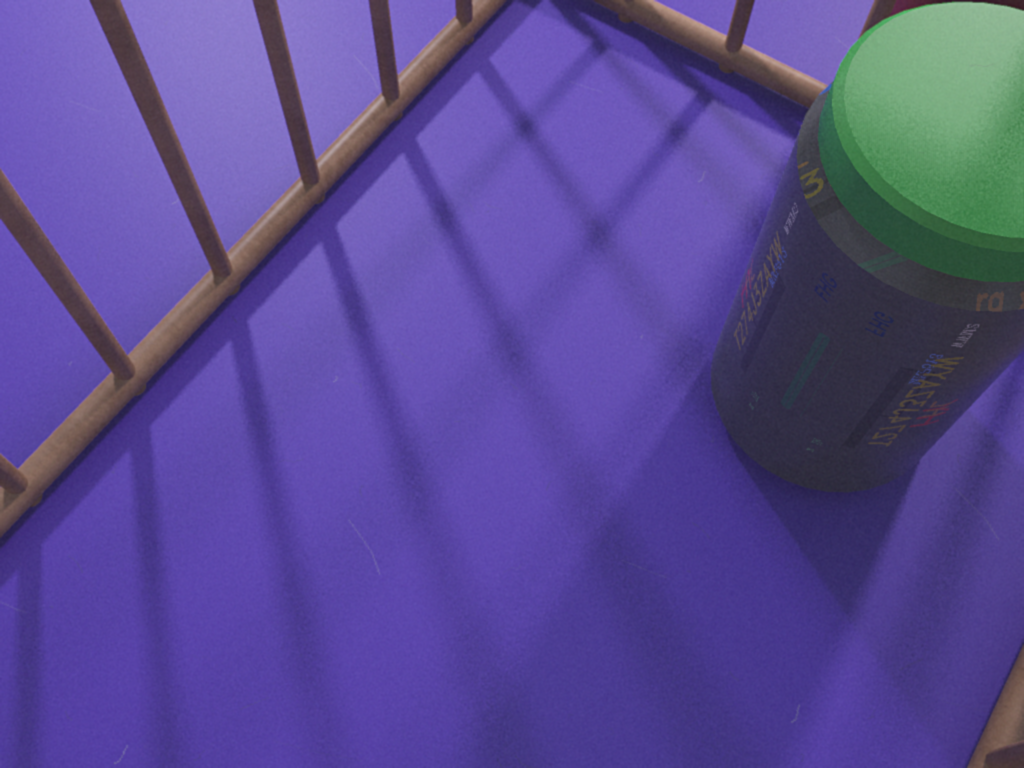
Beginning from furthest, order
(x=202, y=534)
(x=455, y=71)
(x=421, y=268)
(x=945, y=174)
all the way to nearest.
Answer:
1. (x=455, y=71)
2. (x=421, y=268)
3. (x=202, y=534)
4. (x=945, y=174)

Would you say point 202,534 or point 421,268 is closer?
point 202,534

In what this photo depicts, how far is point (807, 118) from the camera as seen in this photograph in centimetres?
24.3

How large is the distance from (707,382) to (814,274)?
0.10 meters

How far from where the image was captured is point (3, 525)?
1.012 feet

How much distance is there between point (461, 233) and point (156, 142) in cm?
11.5

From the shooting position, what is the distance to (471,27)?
0.40 m

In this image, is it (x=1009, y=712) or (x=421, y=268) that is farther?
(x=421, y=268)

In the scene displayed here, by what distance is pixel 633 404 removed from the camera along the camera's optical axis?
33.8cm

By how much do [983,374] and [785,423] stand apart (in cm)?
5.7

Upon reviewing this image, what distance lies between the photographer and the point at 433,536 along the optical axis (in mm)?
317

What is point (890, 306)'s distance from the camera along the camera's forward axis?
229 mm

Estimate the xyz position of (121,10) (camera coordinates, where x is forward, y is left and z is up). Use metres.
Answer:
(0.244, 0.091, 0.087)

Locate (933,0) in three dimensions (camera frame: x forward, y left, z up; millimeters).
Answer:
(348, -140, 128)

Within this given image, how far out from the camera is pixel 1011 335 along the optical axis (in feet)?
0.77

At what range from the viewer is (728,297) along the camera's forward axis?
356 millimetres

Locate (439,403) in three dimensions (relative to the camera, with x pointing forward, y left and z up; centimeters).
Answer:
(33.7, 2.3, -0.6)

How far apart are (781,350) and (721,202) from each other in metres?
0.12

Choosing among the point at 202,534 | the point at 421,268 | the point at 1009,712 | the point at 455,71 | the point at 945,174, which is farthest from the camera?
the point at 455,71

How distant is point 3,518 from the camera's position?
0.31 m

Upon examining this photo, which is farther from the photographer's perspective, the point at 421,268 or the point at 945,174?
the point at 421,268

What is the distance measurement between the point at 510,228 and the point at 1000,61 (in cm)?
17.8

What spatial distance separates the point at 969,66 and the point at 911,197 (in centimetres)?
3.9
